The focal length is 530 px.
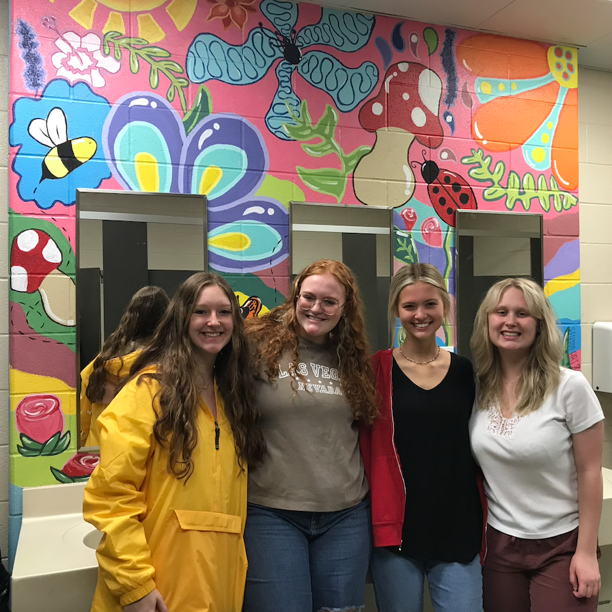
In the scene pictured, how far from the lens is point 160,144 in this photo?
202 cm

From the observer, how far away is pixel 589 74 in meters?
2.79

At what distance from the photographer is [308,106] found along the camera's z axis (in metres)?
2.21

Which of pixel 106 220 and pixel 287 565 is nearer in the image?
pixel 287 565

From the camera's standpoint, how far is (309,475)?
4.85 feet

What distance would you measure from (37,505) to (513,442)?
1599 millimetres

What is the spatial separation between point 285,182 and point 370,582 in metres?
1.54

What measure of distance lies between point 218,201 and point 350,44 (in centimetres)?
89

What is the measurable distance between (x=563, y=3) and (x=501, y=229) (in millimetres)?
959

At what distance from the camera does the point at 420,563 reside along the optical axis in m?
1.55

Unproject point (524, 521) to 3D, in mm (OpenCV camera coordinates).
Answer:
(616, 609, 1510)

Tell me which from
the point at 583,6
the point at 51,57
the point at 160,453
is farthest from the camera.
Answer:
the point at 583,6

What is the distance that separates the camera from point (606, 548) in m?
2.27

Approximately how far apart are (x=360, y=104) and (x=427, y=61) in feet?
1.28

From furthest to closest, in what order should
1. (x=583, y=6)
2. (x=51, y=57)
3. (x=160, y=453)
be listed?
(x=583, y=6)
(x=51, y=57)
(x=160, y=453)

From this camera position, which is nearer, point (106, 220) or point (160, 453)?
point (160, 453)

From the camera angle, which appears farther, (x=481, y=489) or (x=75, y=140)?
(x=75, y=140)

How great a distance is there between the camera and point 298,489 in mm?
1475

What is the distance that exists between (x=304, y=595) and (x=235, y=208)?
4.49 feet

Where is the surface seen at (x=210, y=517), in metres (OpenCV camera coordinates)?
(-0.24, 0.54, 1.36)

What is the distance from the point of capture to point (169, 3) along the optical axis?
203 centimetres

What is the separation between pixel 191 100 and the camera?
2.06 metres

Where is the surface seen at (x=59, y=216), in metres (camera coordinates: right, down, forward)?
(-0.87, -0.32, 1.90)
